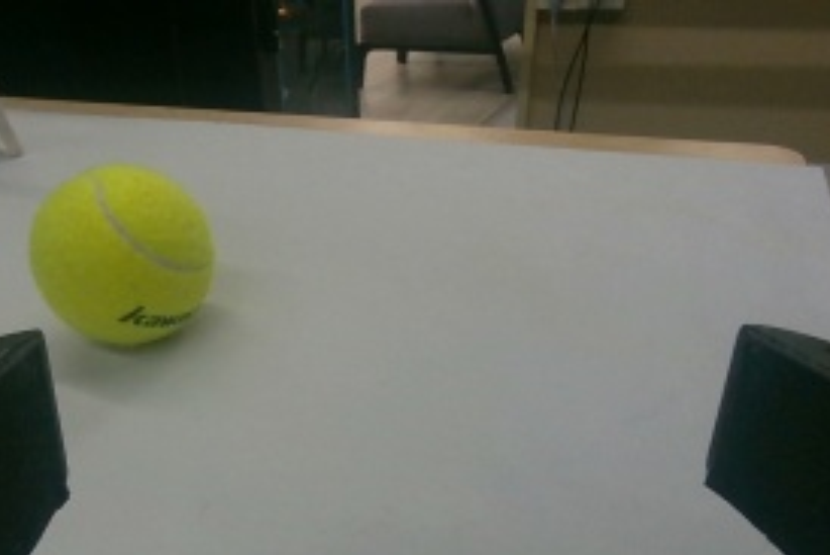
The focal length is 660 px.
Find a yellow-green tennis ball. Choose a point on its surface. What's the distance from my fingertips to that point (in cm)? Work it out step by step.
Where the fingertips would meet: at (390, 401), depth ≈ 11.2 cm
Yellow-green tennis ball: at (122, 250), depth ≈ 22.0 cm
Ahead = object depth - fingertip depth = 22.0 - 11.2 = 10.8 cm
Right of the fingertips ≈ -8.1 cm
Down from the fingertips ≈ -4.4 cm
Straight-line distance = sqrt(ahead^2 + right^2 + down^2) = sqrt(10.8^2 + (-8.1)^2 + (-4.4)^2) = 14.2 cm
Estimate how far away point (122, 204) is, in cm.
22.3
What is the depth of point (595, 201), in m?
0.335
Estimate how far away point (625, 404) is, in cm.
20.2
